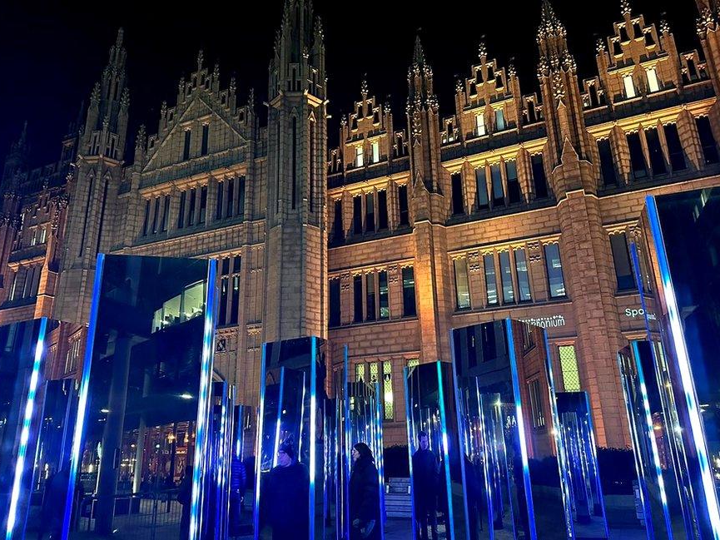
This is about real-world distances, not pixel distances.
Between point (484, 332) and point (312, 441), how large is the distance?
8.06ft

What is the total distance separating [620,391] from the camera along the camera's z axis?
21497 millimetres

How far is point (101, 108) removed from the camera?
1368 inches

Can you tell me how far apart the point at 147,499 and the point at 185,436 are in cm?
57

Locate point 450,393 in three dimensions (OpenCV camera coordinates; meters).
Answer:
(1.12, 1.54, 6.69)

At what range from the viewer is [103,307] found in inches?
178

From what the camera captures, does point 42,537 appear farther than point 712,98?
No

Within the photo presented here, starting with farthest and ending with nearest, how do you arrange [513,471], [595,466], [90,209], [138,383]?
[90,209] > [595,466] > [513,471] > [138,383]

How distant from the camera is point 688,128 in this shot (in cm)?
2441

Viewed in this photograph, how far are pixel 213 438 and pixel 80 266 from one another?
25095 millimetres

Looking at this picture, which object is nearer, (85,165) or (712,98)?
(712,98)

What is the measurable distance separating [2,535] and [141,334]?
9.68 feet

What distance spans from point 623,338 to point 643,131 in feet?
33.0

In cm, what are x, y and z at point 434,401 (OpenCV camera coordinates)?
(94, 167, 684)

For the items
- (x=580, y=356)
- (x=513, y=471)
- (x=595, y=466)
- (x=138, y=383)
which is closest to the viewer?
(x=138, y=383)

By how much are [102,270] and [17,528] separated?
9.60 feet

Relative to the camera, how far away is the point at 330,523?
28.2ft

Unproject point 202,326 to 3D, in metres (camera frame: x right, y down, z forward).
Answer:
(-1.38, 0.49, 4.70)

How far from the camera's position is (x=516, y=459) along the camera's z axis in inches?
217

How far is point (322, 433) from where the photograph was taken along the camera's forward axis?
22.2 ft

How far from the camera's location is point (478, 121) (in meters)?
28.8

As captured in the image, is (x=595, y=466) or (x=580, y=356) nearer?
(x=595, y=466)

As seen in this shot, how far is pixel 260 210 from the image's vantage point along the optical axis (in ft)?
93.2
